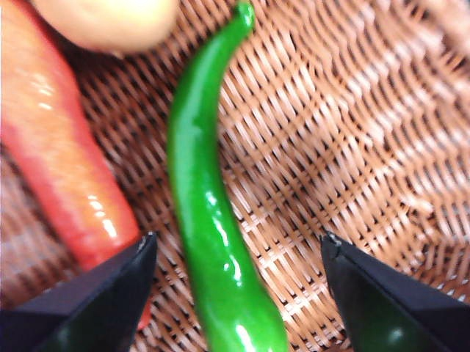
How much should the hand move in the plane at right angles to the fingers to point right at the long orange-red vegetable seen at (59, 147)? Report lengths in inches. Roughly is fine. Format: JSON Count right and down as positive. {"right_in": -3, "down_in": -1}
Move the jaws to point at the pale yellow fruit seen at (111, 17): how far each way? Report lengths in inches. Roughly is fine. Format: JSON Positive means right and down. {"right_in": -2, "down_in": -3}
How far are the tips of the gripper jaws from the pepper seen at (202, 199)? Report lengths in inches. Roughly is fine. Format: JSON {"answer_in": 1}
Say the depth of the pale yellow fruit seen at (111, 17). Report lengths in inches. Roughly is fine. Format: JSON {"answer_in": 5}
